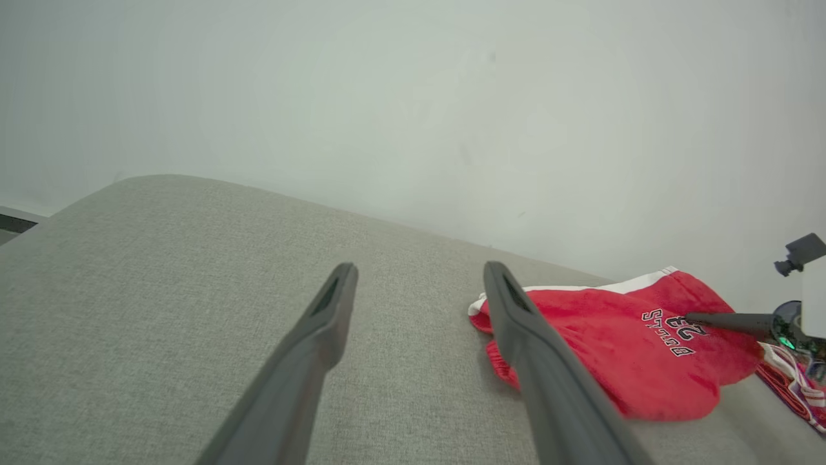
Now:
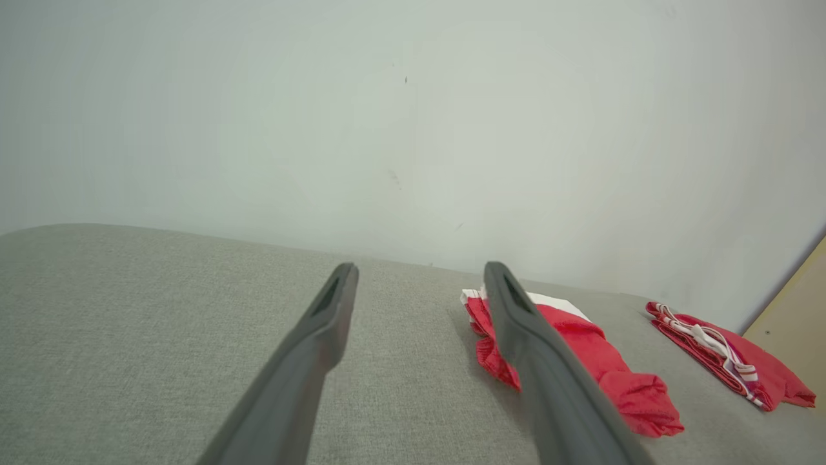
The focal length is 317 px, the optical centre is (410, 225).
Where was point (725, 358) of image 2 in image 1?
[792, 379]
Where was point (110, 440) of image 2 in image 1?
[245, 375]
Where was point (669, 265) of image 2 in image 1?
[737, 276]
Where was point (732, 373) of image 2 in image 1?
[798, 396]
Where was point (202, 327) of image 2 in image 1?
[307, 284]
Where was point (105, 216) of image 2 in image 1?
[195, 168]
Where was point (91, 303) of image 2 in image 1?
[211, 251]
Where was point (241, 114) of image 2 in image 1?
[326, 82]
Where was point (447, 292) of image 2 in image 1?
[518, 278]
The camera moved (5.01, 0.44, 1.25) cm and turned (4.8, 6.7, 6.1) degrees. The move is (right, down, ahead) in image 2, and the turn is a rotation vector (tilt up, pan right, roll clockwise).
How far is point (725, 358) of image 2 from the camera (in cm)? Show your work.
In image 1: (792, 379)
Lens distortion: too large to triangulate
Depth ≈ 40.1 cm
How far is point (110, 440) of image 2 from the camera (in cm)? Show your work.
In image 1: (245, 375)
Lens distortion: too large to triangulate
Depth ≈ 16.4 cm
